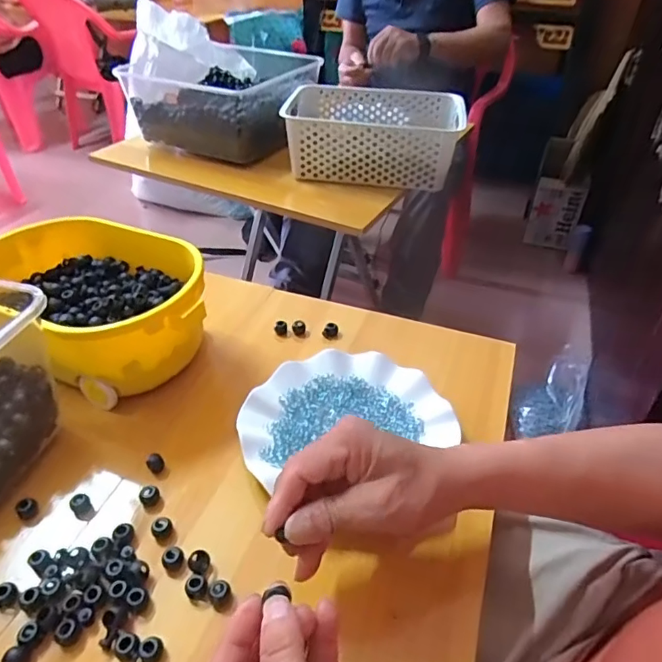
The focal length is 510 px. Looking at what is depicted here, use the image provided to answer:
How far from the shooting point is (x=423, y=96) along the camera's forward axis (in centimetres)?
96.2

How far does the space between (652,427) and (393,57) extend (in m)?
1.096

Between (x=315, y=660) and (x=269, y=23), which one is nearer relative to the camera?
(x=315, y=660)

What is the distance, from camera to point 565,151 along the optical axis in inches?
62.25

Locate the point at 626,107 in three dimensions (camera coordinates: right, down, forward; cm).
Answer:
(74.9, -56.6, 129.8)

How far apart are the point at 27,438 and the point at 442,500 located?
1.099 ft

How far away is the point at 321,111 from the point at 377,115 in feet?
0.370

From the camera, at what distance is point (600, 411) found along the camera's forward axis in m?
1.054

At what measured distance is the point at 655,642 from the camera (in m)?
0.293

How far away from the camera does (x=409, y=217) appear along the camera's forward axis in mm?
1254

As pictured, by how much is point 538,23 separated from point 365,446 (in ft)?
5.667

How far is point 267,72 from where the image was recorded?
158.9cm

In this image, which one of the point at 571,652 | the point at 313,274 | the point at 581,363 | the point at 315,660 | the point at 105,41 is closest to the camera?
the point at 315,660

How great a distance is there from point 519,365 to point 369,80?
88.2 cm

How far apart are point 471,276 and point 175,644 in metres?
1.429

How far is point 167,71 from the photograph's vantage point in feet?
5.105

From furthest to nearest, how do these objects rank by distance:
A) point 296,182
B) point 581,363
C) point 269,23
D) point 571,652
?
1. point 269,23
2. point 581,363
3. point 296,182
4. point 571,652

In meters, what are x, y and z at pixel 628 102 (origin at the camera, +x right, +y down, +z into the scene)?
(0.746, -0.573, 1.283)

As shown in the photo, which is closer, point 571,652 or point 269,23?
point 571,652

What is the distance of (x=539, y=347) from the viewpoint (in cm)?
149.3

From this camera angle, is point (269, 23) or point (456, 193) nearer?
point (456, 193)

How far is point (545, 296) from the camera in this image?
1.577m

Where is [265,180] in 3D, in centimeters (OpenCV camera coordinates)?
(-11.8, -27.3, 93.0)
